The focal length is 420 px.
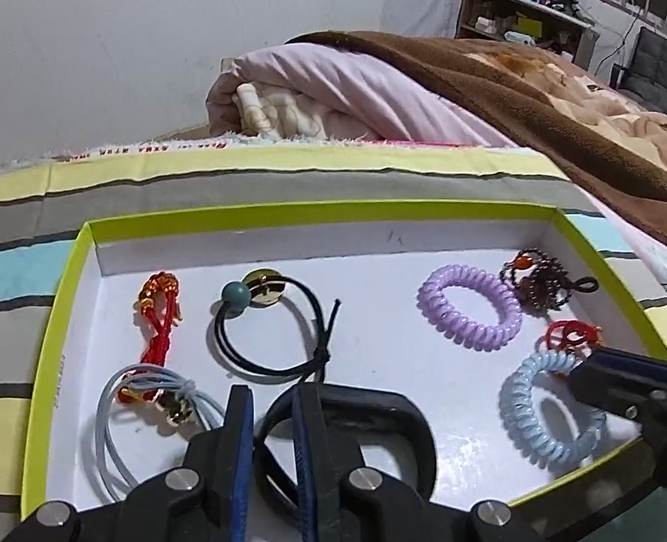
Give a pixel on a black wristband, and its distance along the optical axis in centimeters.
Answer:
(386, 421), 14.0 centimeters

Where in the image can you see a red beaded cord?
(160, 311)

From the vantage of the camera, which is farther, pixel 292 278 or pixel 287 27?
pixel 287 27

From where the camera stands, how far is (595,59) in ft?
5.729

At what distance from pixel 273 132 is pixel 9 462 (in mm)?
501

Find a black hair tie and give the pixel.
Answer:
(270, 325)

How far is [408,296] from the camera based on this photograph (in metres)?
0.208

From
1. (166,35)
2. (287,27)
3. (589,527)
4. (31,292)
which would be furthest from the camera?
(287,27)

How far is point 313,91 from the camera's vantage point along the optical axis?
0.519 meters

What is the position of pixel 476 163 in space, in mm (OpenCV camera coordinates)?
(124, -91, 338)

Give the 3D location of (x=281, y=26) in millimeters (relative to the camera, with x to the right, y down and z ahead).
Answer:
(-149, -831, 1248)

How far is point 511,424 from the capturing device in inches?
6.36

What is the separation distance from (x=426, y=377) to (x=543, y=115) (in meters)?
0.530

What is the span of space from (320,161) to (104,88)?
38.44 inches

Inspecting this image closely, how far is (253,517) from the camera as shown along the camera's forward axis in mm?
119

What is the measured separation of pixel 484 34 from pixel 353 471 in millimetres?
2424

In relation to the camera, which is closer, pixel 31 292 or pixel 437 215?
pixel 31 292

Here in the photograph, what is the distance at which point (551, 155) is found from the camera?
0.524 m

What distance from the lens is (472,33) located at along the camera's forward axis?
1973mm

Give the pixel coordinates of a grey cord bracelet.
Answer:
(140, 421)

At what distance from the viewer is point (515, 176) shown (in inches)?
13.04
